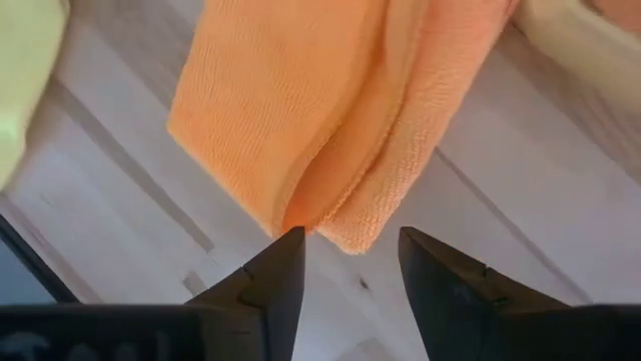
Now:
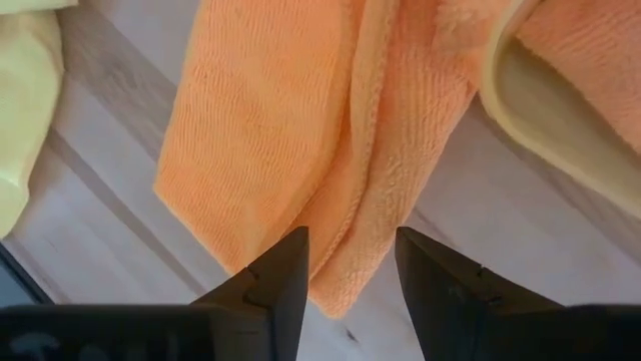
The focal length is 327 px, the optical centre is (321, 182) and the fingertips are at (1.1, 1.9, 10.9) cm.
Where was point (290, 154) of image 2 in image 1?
[317, 86]
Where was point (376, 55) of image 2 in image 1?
out of view
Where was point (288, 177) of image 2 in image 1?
[316, 109]
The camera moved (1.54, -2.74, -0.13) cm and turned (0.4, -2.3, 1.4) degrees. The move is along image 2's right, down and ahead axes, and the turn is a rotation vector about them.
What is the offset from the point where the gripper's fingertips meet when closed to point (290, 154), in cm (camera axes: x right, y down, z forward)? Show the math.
Match in image 1: (317, 86)
Lens distortion: small
Corrected for the turn = (317, 86) rotated by (-0.4, 2.3, -1.4) degrees = (328, 88)
Disparity in y = 88 - 154 = -66 px
Pixels from centre = 88 - 182 = -94 px
Depth = (focal length * move down - pixels from centre * move ahead) / disparity = (327 * (-2.74) - (-94) * (-0.13)) / (-66) = (-895.98 - 12.22) / (-66) = -908.2 / (-66) = 13.8 cm
Right of the camera = (x - centre x) * depth / focal length = (290 - 321) * 13.8 / 327 = -1.3 cm
Down from the camera = (y - centre y) * depth / focal length = (154 - 182) * 13.8 / 327 = -1.2 cm
Offset = (right, down, depth) - fingertips = (-1.3, -1.2, 13.8) - (1.1, 1.9, 10.9) = (-2.4, -3.1, 2.9) cm
If I closed now, would that point be between the fingertips? no
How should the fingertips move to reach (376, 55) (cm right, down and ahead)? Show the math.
Match in image 1: out of view, so can't triangulate
Depth ≈ 9.9 cm
Right of the camera = (x - centre x) * depth / focal length = (376 - 321) * 9.9 / 327 = 1.7 cm
Down from the camera = (y - centre y) * depth / focal length = (55 - 182) * 9.9 / 327 = -3.8 cm
Offset = (right, down, depth) - fingertips = (1.7, -3.8, 9.9) - (1.1, 1.9, 10.9) = (0.6, -5.7, -1.0) cm
If I closed now, would that point be between the fingertips? no
